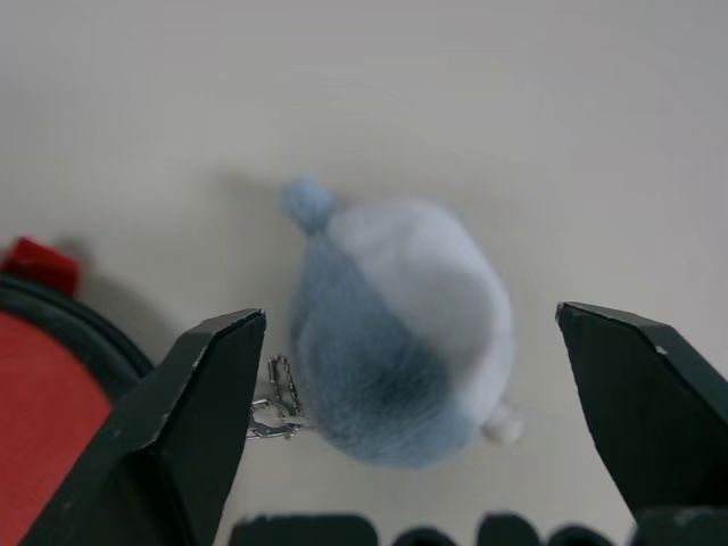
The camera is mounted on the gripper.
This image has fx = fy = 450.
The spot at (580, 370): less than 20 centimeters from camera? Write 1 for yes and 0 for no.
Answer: 1
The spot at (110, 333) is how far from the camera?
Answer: 14.7 centimeters
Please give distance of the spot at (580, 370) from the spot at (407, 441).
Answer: 4.5 centimeters
